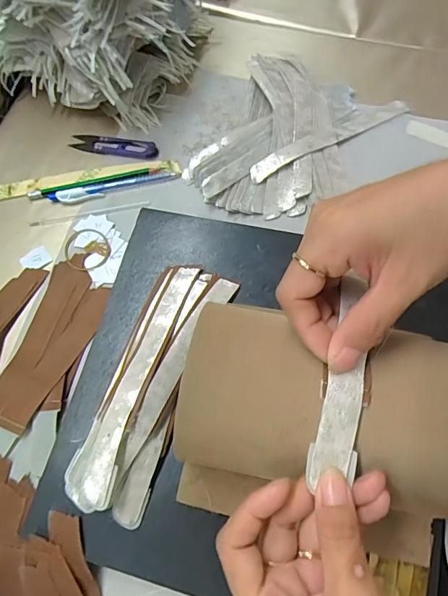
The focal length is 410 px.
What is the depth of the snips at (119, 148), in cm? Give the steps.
Edge pixels: (70, 144), (158, 154)
Real size: about 9.8 cm
Size in the image = sqrt((158 - 70)^2 + (154 - 144)^2) = 89 px
Distance from the camera = focal length * real size / size in the image = 410 * 9.8 / 89 = 45.1 cm
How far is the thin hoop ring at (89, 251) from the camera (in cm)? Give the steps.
Edge pixels: (64, 250), (111, 250)
Real size: about 4.7 cm
Size in the image = 111 - 64 = 47 px
Distance from the camera = focal length * real size / size in the image = 410 * 4.7 / 47 = 41.0 cm
